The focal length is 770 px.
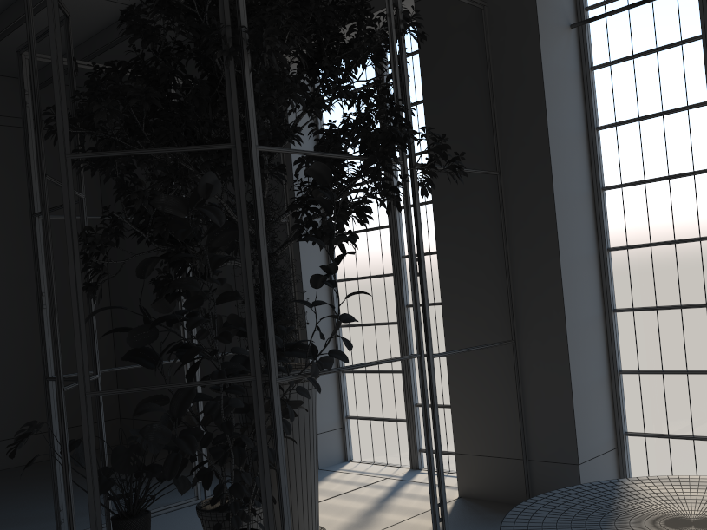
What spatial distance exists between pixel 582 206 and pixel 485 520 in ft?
7.11

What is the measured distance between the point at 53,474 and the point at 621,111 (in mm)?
4561

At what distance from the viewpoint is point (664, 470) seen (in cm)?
501

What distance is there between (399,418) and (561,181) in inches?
106

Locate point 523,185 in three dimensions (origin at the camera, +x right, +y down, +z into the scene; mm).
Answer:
(1121, -526, 5058)

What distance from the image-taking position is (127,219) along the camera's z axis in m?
4.24

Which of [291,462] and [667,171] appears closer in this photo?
[291,462]

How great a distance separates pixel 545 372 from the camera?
16.3 ft

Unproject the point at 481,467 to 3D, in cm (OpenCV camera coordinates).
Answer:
(90, 142, 536)

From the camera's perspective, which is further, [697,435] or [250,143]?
[697,435]

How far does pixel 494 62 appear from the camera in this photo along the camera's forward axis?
5198 millimetres

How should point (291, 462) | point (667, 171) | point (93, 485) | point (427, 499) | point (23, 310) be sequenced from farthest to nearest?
1. point (23, 310)
2. point (427, 499)
3. point (667, 171)
4. point (291, 462)
5. point (93, 485)

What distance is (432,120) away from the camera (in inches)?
220

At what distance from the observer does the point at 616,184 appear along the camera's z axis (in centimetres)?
520

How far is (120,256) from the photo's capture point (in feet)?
30.2

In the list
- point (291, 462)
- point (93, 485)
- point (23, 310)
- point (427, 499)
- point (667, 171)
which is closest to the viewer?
point (93, 485)

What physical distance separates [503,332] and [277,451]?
7.02ft

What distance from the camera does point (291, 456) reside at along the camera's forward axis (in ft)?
15.2

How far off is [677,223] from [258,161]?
2.82m

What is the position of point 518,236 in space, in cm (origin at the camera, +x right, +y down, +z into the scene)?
(110, -19, 510)

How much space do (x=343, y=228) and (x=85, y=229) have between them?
1.42 metres

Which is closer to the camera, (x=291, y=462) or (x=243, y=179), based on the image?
(x=243, y=179)

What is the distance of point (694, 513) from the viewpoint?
3.45 m
